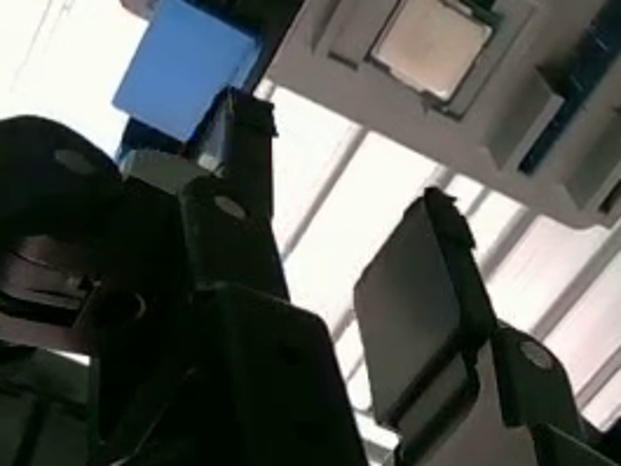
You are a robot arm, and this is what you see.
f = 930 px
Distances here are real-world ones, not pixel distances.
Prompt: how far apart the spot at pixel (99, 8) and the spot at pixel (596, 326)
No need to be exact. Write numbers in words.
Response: two hundred forty-eight millimetres

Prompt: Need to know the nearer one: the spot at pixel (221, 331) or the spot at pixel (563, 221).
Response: the spot at pixel (221, 331)

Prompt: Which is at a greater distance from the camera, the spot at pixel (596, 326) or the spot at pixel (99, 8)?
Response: the spot at pixel (596, 326)

